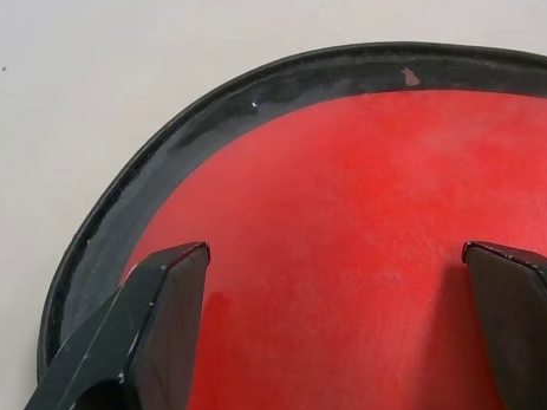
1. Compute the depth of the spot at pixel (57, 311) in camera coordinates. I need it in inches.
4.7 inches
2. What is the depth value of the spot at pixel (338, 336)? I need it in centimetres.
10.1 centimetres
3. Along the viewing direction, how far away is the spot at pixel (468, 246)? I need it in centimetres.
10.7 centimetres
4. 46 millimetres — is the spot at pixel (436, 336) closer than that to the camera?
No
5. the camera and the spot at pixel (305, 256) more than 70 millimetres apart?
Yes
